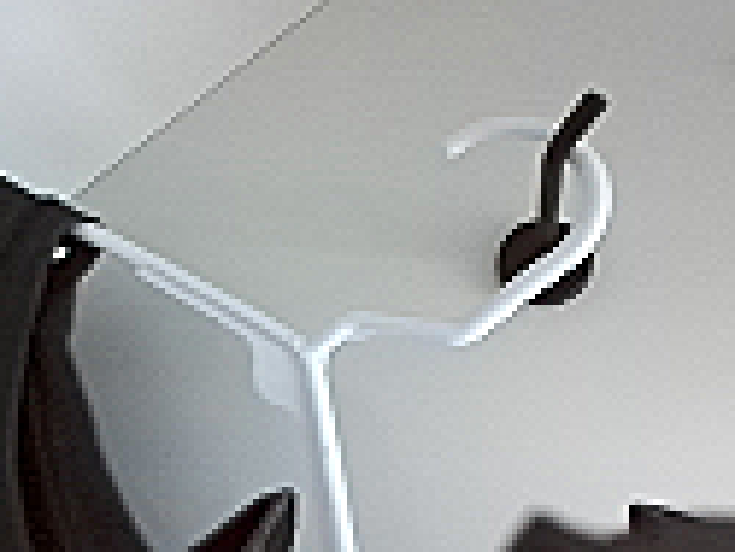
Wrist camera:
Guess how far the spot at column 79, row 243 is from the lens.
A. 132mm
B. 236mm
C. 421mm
B.
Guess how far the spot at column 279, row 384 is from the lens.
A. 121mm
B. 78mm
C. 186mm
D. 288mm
C.
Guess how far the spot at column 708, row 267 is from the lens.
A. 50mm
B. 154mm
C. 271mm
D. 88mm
C.
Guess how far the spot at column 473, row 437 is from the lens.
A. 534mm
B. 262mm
B.
